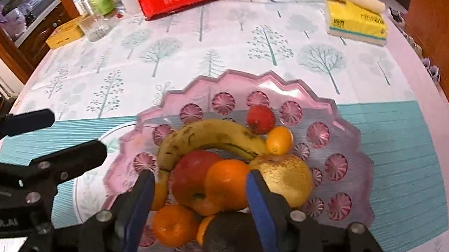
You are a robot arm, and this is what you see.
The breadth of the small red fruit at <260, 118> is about 3.3 cm.
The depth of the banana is 24.2 cm.
